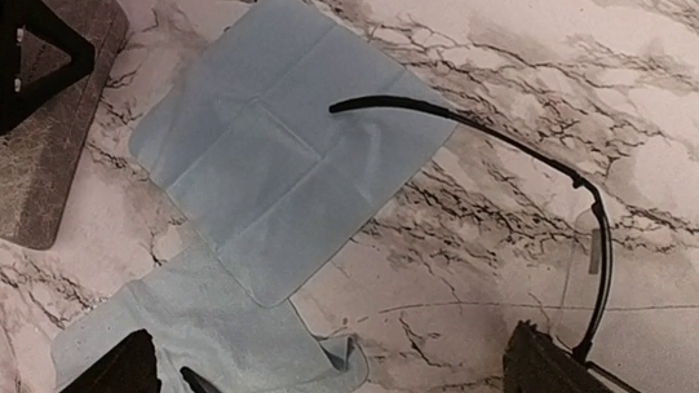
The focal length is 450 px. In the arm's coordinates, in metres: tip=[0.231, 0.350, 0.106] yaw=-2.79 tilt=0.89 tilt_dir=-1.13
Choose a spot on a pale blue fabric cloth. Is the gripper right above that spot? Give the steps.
Pale blue fabric cloth: pixel (275, 177)
Going straight down, the gripper lands at: (355, 346)
Gap right in the picture ≈ -0.037 m
Gap up in the picture ≈ 0.080 m
Picture right, in the arm's axes = (cos(yaw), sin(yaw)) = (cos(-2.79), sin(-2.79)) = (-0.939, -0.344)
Picture up, in the arm's axes = (-sin(yaw), cos(yaw)) = (0.344, -0.939)
Move = gap right × picture right + gap up × picture up = -0.037 × (-0.939, -0.344) + 0.080 × (0.344, -0.939) = (0.062, -0.062) m
Target = tip + move = (0.231, 0.350) + (0.062, -0.062) = (0.293, 0.288) m
Distance to move = √(0.062² + (-0.062)²) = 0.088 m
Lined up (within 0.02 m)? 0.088 ≥ 0.02, so no
